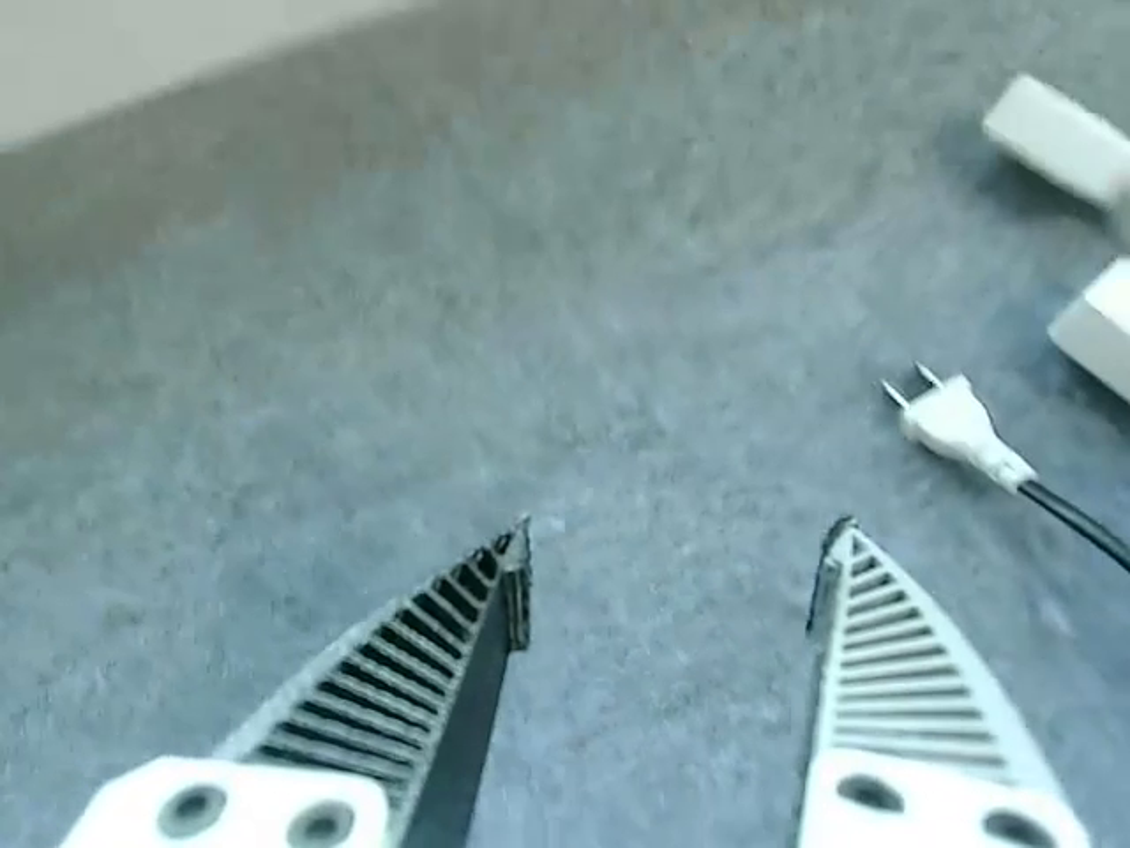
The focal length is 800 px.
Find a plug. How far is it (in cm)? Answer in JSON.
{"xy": [943, 416], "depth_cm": 23.9}
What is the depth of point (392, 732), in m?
0.087
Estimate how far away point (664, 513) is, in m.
0.261
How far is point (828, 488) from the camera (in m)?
0.249
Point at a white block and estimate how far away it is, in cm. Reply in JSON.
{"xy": [1042, 128], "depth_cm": 25.2}
